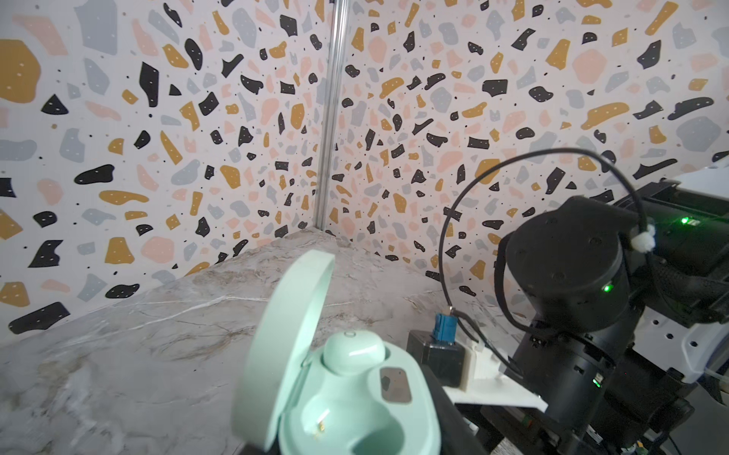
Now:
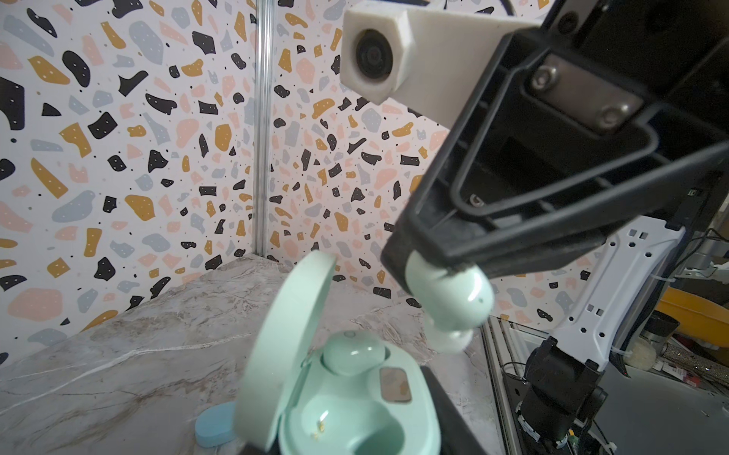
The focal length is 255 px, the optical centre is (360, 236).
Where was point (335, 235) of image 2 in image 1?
[391, 215]
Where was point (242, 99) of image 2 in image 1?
[315, 79]
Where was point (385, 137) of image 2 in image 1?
[454, 117]
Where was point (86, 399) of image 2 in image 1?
[193, 328]
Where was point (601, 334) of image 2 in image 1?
[693, 344]
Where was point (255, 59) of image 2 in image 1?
[330, 39]
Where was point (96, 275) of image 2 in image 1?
[196, 231]
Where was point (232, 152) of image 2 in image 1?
[304, 131]
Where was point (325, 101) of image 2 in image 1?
[394, 80]
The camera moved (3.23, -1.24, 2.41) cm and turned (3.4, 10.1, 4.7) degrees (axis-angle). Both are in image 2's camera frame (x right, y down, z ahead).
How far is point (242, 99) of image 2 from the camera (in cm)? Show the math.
In image 1: (315, 79)
Lens distortion: small, but non-square pixels can throw off triangulation
Depth ≈ 66.9 cm
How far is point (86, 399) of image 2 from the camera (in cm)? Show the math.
In image 1: (193, 328)
Lens distortion: small, but non-square pixels can throw off triangulation
Depth ≈ 34.3 cm
